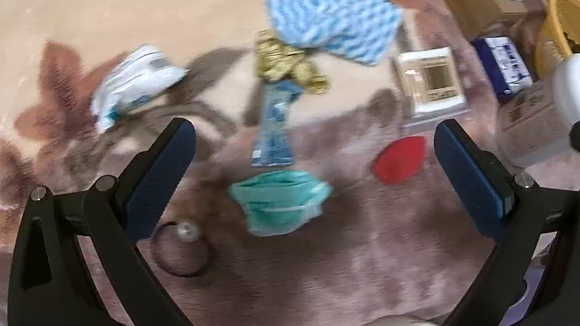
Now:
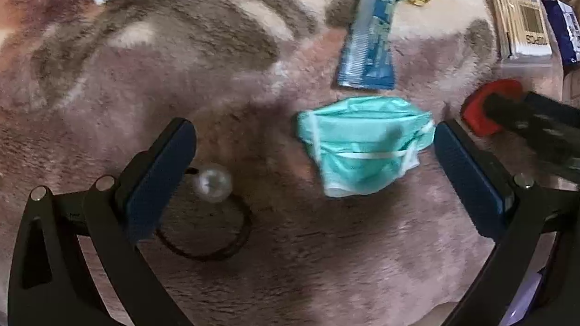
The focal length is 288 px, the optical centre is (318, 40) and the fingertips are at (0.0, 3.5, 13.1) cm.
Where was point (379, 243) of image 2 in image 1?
[301, 267]
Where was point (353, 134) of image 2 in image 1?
[265, 196]
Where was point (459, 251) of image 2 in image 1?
[374, 274]
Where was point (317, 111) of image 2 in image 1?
[241, 183]
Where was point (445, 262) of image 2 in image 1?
[362, 282]
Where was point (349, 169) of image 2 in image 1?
[268, 219]
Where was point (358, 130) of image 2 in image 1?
[268, 194]
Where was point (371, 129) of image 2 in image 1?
[277, 193]
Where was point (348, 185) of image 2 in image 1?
[269, 229]
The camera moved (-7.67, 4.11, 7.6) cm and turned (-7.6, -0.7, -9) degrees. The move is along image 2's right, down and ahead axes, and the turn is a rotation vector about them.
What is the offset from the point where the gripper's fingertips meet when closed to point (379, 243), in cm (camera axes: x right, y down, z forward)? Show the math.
In image 1: (301, 267)
Lens distortion: too large to triangulate
Depth ≈ 13.8 cm
Right of the camera ≈ 3.7 cm
Down from the camera ≈ 12.1 cm
From the fingertips = (right, down, depth) - fingertips = (3.7, 12.1, 13.8) - (0.0, 3.5, 13.1) = (3.7, 8.6, 0.7) cm
Is that point where the fingertips would close? no
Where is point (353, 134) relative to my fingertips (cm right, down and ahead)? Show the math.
In image 1: (265, 196)
Lens distortion: too large to triangulate
Depth ≈ 15.0 cm
Right of the camera ≈ 1.9 cm
Down from the camera ≈ 5.1 cm
From the fingertips = (right, down, depth) - fingertips = (1.9, 5.1, 15.0) - (0.0, 3.5, 13.1) = (1.9, 1.6, 1.9) cm
Is that point where the fingertips would close? no
